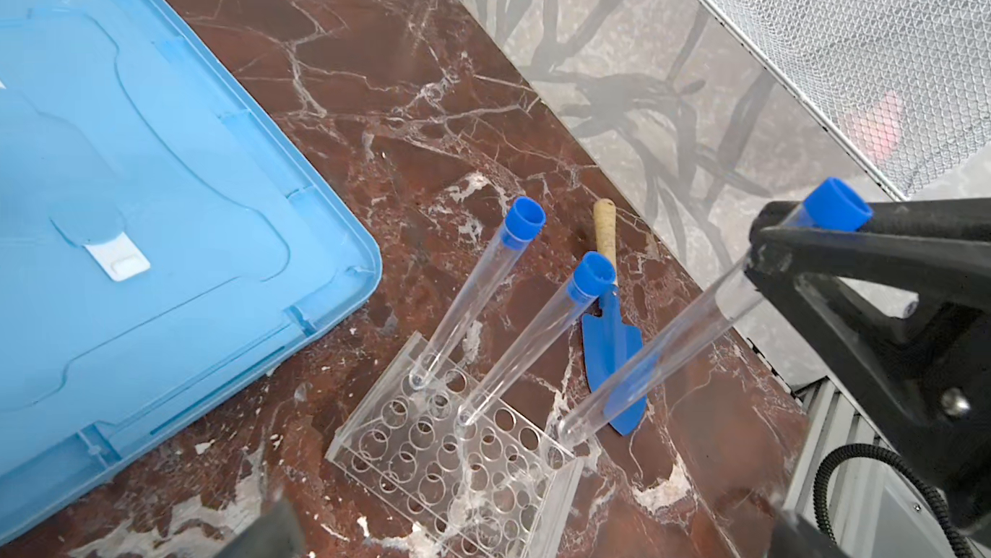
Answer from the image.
To drag a cursor across this photo from the pale handle to the lid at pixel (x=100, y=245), which way would you move the mouse, right or left? left
To push the lid away from the pale handle, which side of the lid does my hand go on, left or right, from the camera's view? right
If a torch held at the camera lights two identical objects, which ends up lit more weakly, the pale handle or the lid? the pale handle
